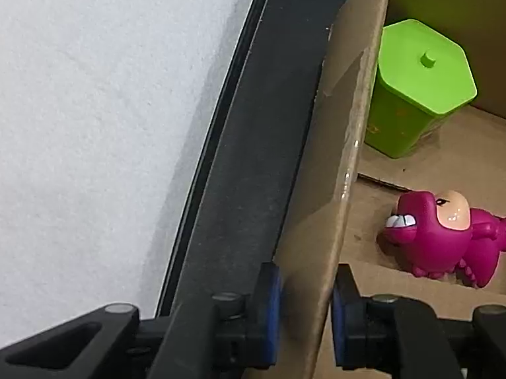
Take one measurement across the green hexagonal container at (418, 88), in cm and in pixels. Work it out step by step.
True size ≈ 5.5 cm
Edges: (415, 148), (434, 30)
Size in pixels = sqrt((434 - 415)^2 + (148 - 30)^2) = 120 px
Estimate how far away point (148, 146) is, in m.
0.219
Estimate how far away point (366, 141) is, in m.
0.235
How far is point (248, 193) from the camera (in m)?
0.221
